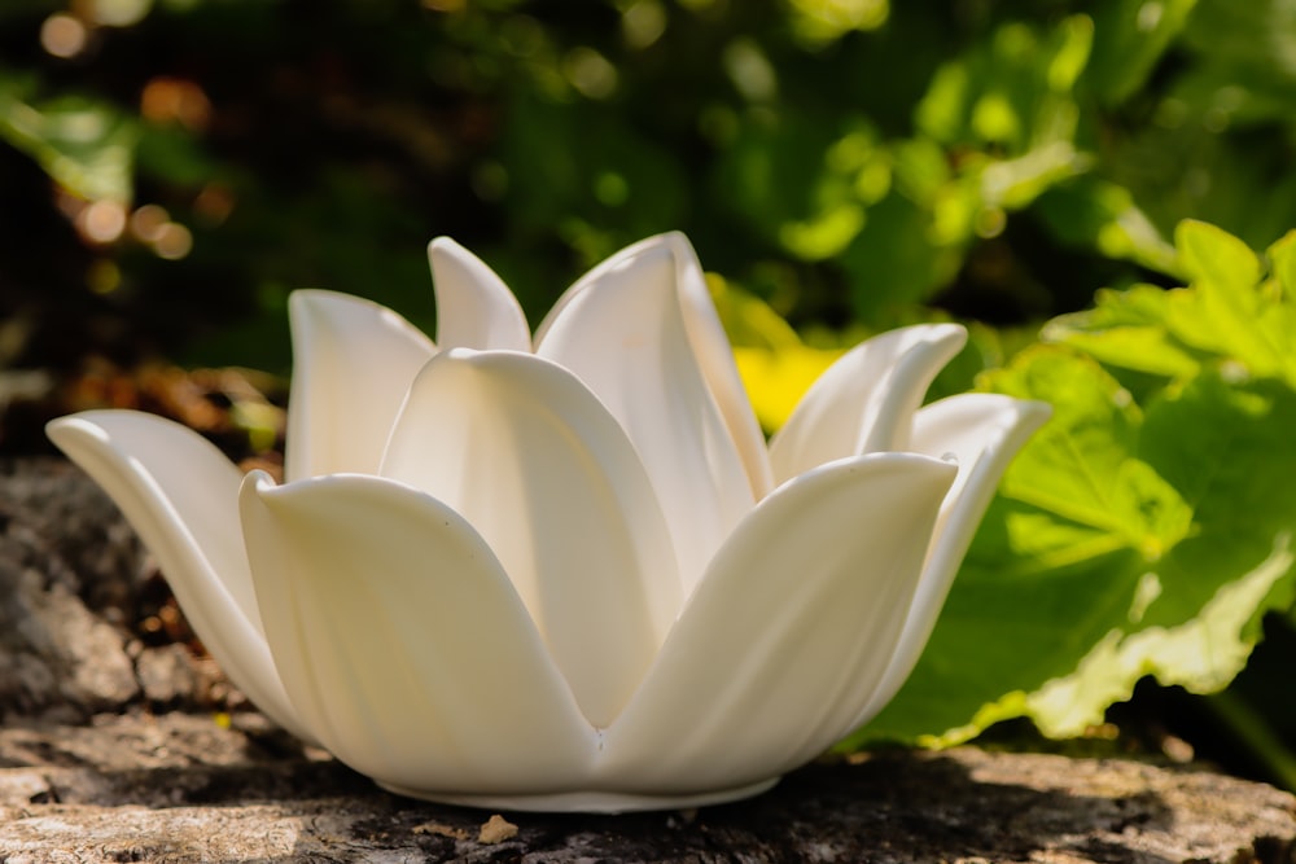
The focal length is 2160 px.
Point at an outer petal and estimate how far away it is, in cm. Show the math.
Location: (548, 509)
Edges: (447, 351), (647, 667)
Size in the image = sqrt((647 - 447)^2 + (667 - 351)^2) = 374 px
Real size ≈ 5.9 cm
Distance from the camera = focal length * real size / size in the image = 2160 * 5.9 / 374 = 34.1 cm
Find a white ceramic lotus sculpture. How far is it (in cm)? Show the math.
Location: (570, 538)
Edges: (150, 545), (967, 538)
Size in the image = sqrt((967 - 150)^2 + (545 - 538)^2) = 817 px
Real size ≈ 13.0 cm
Distance from the camera = focal length * real size / size in the image = 2160 * 13.0 / 817 = 34.4 cm
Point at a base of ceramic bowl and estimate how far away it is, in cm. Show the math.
Location: (585, 801)
Edges: (386, 789), (775, 781)
Size in the image = sqrt((775 - 386)^2 + (789 - 781)^2) = 389 px
Real size ≈ 6.3 cm
Distance from the camera = focal length * real size / size in the image = 2160 * 6.3 / 389 = 35.0 cm
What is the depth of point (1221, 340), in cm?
43.3
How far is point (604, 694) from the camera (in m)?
0.35
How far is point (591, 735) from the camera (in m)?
0.34
